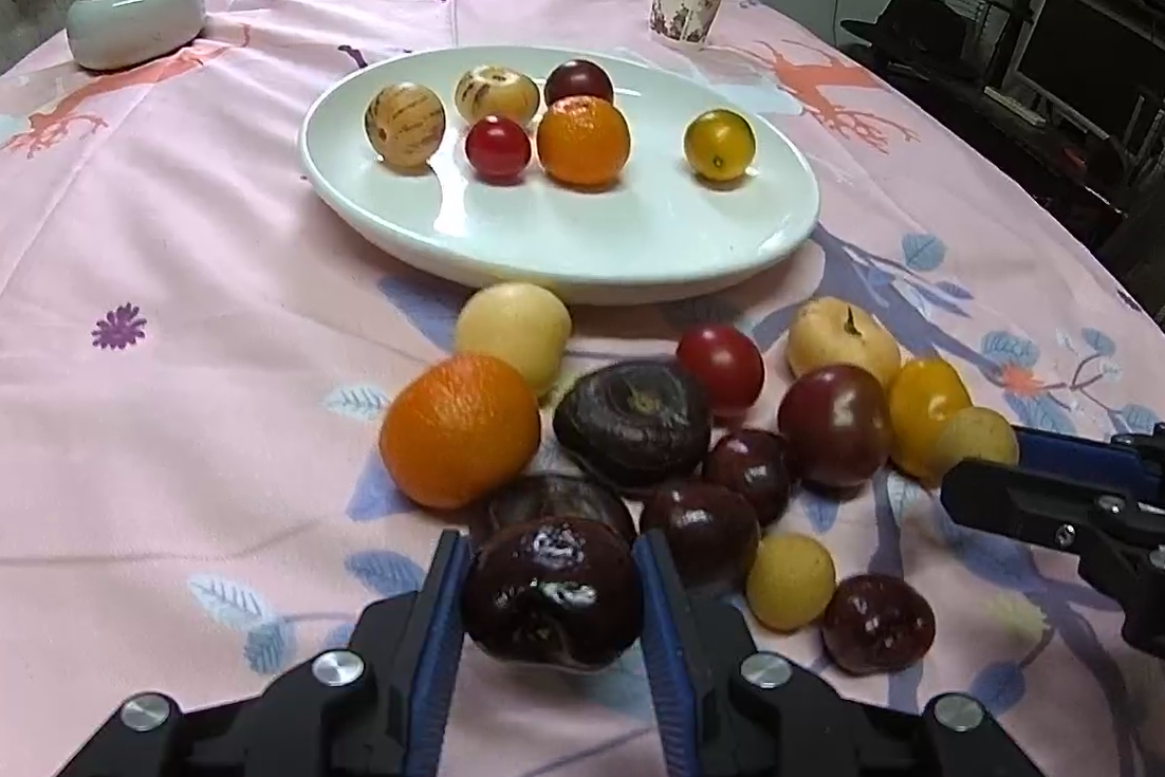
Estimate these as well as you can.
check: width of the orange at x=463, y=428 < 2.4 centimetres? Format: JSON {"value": false}
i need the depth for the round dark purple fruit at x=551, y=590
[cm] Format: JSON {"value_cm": 10.8}
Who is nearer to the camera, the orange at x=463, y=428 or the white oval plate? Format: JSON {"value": "orange"}
